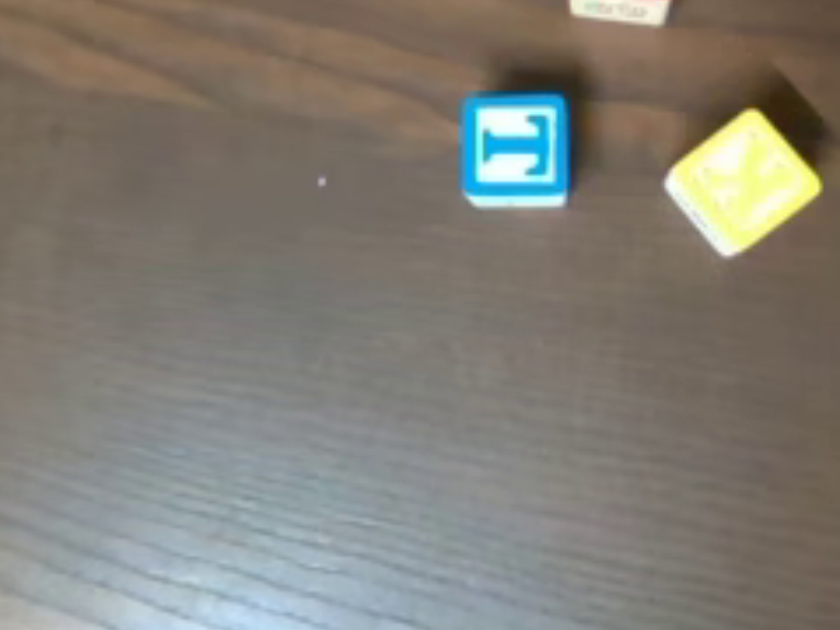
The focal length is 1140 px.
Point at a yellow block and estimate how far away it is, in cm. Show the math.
Position in the image: (743, 183)
Edge pixels: (693, 223), (788, 147)
Span in the image = sqrt((788 - 693)**2 + (223 - 147)**2) = 122 px
Real span ~ 3.4 cm
Distance from the camera = focal length * real span / span in the image = 1140 * 3.4 / 122 = 31.8 cm
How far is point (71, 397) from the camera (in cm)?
38.7
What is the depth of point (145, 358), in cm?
38.3
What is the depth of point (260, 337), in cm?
37.5
